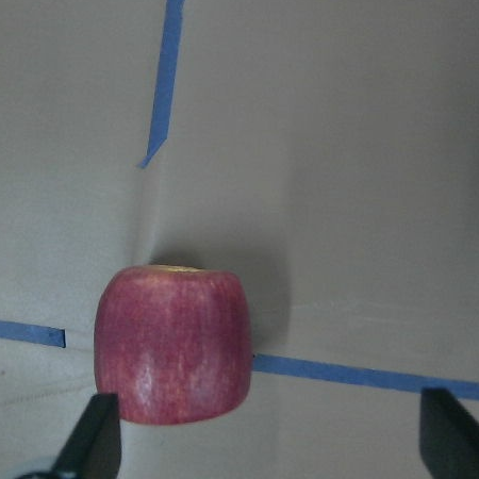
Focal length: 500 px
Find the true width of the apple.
About 0.073 metres
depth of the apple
About 0.216 metres
